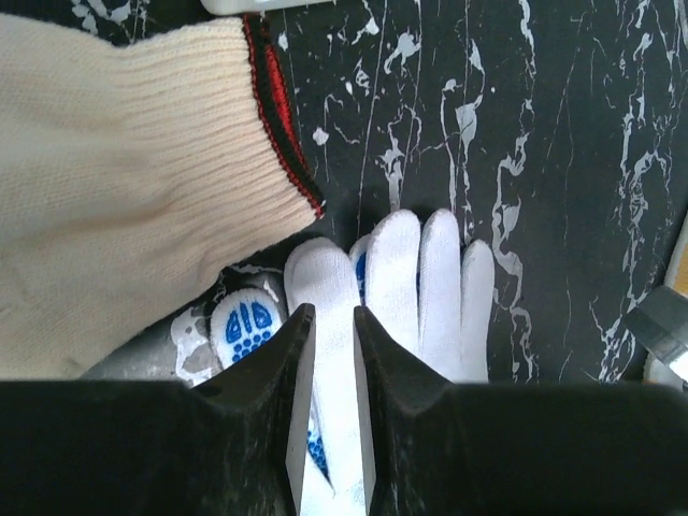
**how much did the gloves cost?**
Can't tell from a photo.

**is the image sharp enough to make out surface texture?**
Yes, the knit ribbing and the white streaks are clearly visible.

**How far into the scene is the spot at pixel (x=407, y=253), counting from the camera?**
around 18.3 centimeters

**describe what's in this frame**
A dark gripper points down at white and cream knit gloves, some with blue dots, lying on a black surface with white marble-like streaks.

**For the spot at pixel (x=599, y=277) and the spot at pixel (x=108, y=356), which is farther from the camera?**
the spot at pixel (x=599, y=277)

